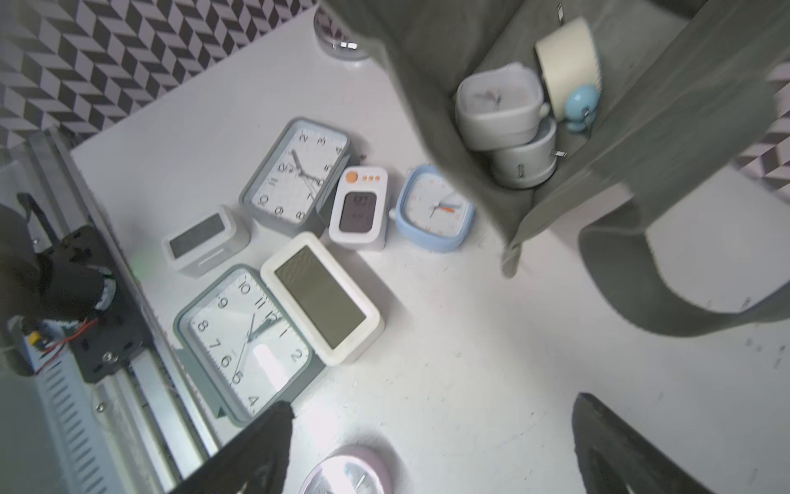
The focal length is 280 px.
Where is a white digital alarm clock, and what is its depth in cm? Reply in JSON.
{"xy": [204, 244], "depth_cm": 33.8}
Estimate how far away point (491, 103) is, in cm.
28.2
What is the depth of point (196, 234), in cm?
34.3
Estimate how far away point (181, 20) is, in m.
0.46
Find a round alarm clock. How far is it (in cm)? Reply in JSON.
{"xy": [434, 213], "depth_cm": 35.7}
